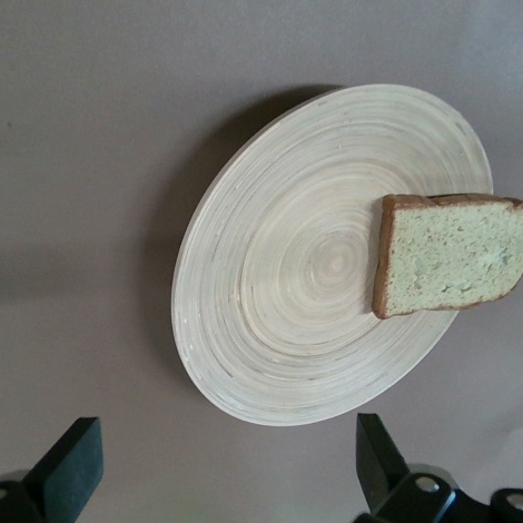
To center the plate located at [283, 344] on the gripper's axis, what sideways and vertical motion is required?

3.2 centimetres right; 3.2 centimetres down

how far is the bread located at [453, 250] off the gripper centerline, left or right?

18.2 centimetres right

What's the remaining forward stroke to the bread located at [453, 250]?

22.1 centimetres

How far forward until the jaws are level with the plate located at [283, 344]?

22.2 centimetres

